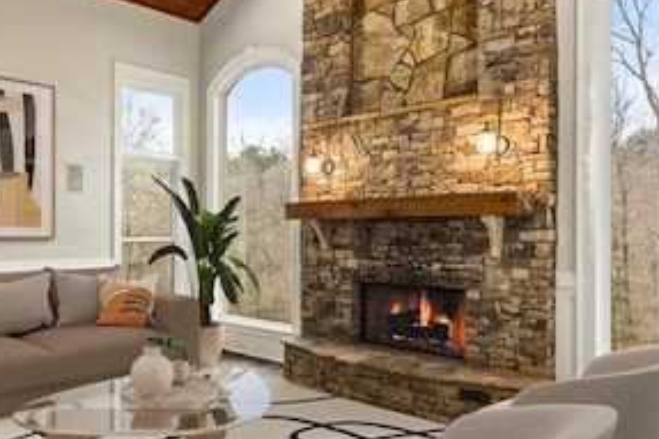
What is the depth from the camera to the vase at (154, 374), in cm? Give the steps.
Edge pixels: (152, 344), (152, 398)
Actual span parallel to the image plane: about 25.2 cm
Span in pixels = 398 - 344 = 54 px
Focal length: about 620 px
Depth = focal length * actual span / span in pixels = 620 * 25.2 / 54 = 289.3 cm
